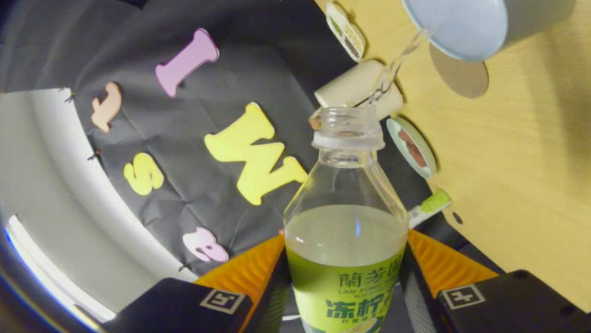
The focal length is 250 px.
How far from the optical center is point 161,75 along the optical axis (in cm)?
80.4

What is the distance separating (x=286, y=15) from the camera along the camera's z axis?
656 millimetres

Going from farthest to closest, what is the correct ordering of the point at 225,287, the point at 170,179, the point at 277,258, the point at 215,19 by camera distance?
the point at 170,179 > the point at 215,19 > the point at 277,258 > the point at 225,287

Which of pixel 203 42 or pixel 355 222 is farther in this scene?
pixel 203 42

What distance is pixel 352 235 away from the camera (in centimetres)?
10.0

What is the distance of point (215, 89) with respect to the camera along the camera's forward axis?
79.3 cm

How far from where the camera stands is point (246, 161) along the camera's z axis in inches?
34.03

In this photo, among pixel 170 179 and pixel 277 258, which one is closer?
pixel 277 258

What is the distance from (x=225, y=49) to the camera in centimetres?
73.3

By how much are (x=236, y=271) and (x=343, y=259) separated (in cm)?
5.1

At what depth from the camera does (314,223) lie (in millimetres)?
107

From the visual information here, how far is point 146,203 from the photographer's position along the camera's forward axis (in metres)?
0.985

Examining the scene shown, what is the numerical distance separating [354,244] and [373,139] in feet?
0.176

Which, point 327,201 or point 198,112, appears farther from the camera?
point 198,112

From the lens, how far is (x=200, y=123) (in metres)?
0.839

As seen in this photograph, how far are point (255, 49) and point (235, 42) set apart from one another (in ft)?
0.279

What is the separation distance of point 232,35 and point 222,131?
0.385 meters

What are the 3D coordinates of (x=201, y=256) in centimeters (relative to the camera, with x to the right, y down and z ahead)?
(-48.2, 51.8, 107.0)

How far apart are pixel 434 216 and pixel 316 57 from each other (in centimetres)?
80.6

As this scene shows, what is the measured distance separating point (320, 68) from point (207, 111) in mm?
436

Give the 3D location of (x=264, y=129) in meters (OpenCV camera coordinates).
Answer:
(-0.105, -0.137, 0.807)

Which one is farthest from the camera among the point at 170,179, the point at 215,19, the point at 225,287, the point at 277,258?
the point at 170,179

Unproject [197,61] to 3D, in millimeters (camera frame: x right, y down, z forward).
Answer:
(-382, -412, 766)
